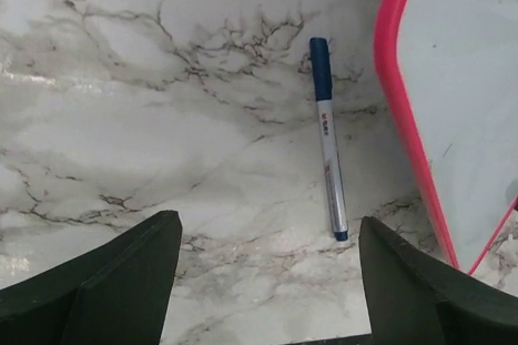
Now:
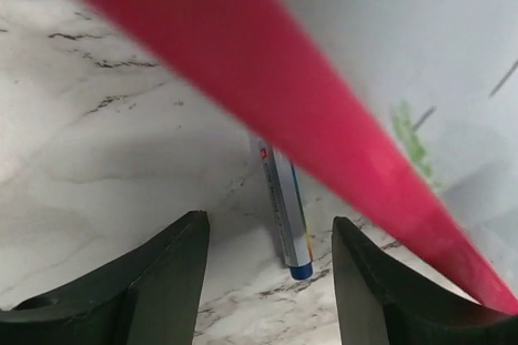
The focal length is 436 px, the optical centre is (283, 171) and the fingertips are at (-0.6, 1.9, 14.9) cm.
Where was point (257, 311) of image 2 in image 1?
[316, 261]
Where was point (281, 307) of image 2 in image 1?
[329, 262]
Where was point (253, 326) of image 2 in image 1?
[313, 271]
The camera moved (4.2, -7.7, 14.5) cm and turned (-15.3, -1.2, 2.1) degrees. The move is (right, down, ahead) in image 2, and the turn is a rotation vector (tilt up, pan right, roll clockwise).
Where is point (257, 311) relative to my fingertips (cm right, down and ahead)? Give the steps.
Match in image 1: (316, 261)
Lens distortion: small
Corrected for the turn = (316, 261) rotated by (15.3, 1.2, -2.1) degrees = (326, 142)
Disparity in y = 142 − 311 = -169 px
Pixels from centre = 142 − 171 = -29 px
Depth = (focal length × move down − pixels from centre × move ahead) ÷ disparity = (436 × (-7.7) − (-29) × 14.5) ÷ (-169) = (-3357.2 − (-420.5)) ÷ (-169) = -2936.7 ÷ (-169) = 17.4 cm
Right of the camera = (x − centre x) × depth ÷ focal length = (257 − 283) × 17.4 ÷ 436 = -1.0 cm
Down from the camera = (y − centre y) × depth ÷ focal length = (311 − 171) × 17.4 ÷ 436 = 5.6 cm
Offset = (right, down, depth) − fingertips = (-1.0, 5.6, 17.4) − (-0.6, 1.9, 14.9) = (-0.4, 3.7, 2.5) cm
If I closed now, would that point be between the fingertips? no
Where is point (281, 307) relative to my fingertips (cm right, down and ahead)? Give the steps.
Match in image 1: (329, 262)
Lens distortion: small
Corrected for the turn = (329, 262) rotated by (15.3, 1.2, -2.1) degrees = (338, 142)
Disparity in y = 142 − 307 = -165 px
Pixels from centre = 142 − 171 = -29 px
Depth = (focal length × move down − pixels from centre × move ahead) ÷ disparity = (436 × (-7.7) − (-29) × 14.5) ÷ (-165) = (-3357.2 − (-420.5)) ÷ (-165) = -2936.7 ÷ (-165) = 17.8 cm
Right of the camera = (x − centre x) × depth ÷ focal length = (281 − 283) × 17.8 ÷ 436 = -0.1 cm
Down from the camera = (y − centre y) × depth ÷ focal length = (307 − 171) × 17.8 ÷ 436 = 5.6 cm
Offset = (right, down, depth) − fingertips = (-0.1, 5.6, 17.8) − (-0.6, 1.9, 14.9) = (0.5, 3.7, 2.9) cm
If I closed now, would that point be between the fingertips? no
